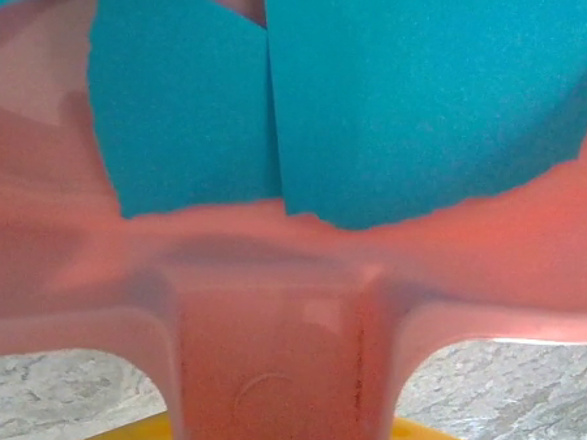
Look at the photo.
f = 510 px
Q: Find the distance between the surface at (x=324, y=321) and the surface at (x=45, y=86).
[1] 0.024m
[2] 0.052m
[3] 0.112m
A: [2]
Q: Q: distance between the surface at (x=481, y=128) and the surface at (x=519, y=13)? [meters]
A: 0.017m.
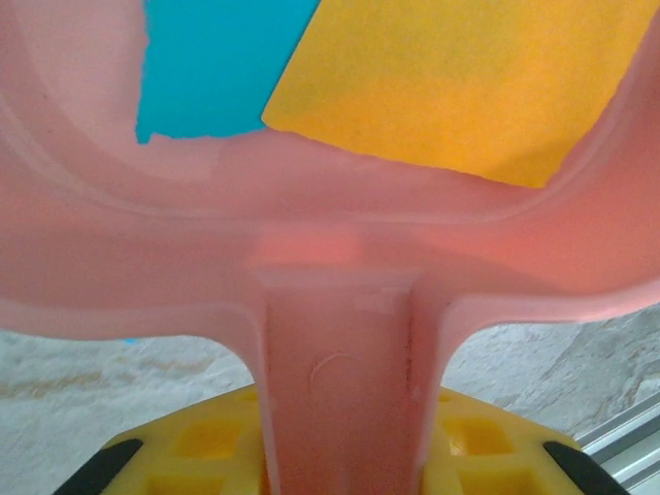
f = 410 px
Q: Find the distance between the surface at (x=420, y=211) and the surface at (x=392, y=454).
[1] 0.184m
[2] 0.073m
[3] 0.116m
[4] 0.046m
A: [4]
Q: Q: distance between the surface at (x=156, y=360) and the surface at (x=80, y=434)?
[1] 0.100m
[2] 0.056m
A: [2]
